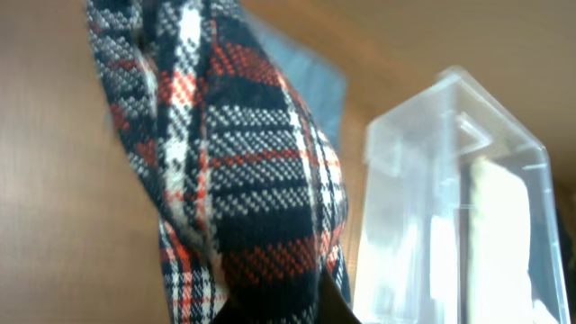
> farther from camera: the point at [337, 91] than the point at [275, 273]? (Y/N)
Y
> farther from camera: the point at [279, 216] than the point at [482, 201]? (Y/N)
N
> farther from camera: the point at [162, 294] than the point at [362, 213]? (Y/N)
N
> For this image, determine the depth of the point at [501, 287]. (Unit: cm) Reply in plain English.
The depth is 42.7 centimeters.
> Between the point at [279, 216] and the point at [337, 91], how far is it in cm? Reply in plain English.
Straight line: 30.4 centimeters.
